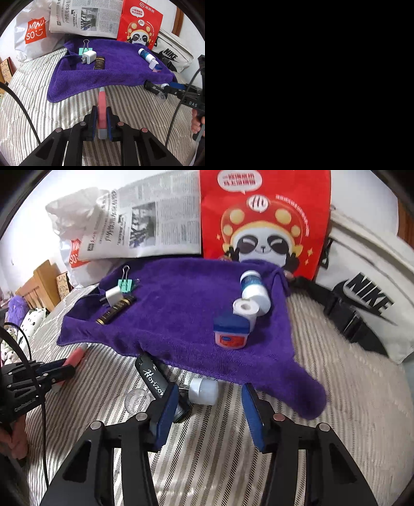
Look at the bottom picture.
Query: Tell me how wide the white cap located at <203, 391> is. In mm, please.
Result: ~25 mm
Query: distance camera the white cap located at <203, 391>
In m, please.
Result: ~0.12 m
